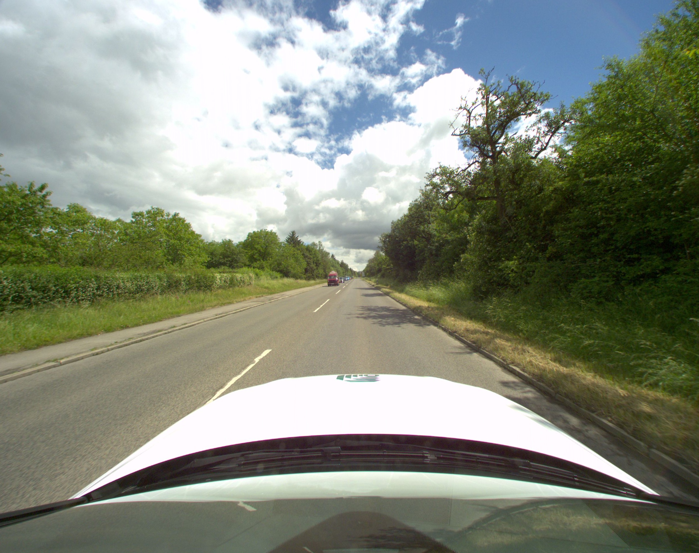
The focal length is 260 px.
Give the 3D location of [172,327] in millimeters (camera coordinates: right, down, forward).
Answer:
(-6219, 1792, 8960)

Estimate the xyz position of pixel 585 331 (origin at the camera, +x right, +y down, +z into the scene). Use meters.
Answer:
(4.28, 1.04, 4.84)

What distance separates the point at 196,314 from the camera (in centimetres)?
1229

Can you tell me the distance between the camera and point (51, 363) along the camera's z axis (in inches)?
209

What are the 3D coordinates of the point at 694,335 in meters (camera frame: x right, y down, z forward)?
(4.92, 0.87, 3.78)

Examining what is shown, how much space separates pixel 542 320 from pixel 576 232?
2965 millimetres

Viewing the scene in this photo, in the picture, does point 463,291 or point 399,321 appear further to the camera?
point 463,291

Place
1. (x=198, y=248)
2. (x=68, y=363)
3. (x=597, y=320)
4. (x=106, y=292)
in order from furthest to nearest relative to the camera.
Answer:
(x=198, y=248) → (x=106, y=292) → (x=68, y=363) → (x=597, y=320)

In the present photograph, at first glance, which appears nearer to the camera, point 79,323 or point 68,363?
point 68,363

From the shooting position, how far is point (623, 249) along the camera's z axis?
716 centimetres

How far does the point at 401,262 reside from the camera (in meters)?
28.7

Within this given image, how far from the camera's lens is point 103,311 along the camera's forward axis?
35.8ft

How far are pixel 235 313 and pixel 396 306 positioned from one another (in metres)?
7.98

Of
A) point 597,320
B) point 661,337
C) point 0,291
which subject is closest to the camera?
point 661,337

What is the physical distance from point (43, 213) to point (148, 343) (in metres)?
9.59

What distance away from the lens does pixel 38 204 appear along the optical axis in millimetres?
11368

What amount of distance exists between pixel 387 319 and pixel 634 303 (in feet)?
20.5

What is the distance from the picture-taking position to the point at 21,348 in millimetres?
6264

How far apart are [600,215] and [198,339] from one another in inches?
433

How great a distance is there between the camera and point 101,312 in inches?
409

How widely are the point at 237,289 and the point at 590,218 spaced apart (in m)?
25.1

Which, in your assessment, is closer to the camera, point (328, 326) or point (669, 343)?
point (669, 343)

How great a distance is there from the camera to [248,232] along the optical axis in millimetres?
68283
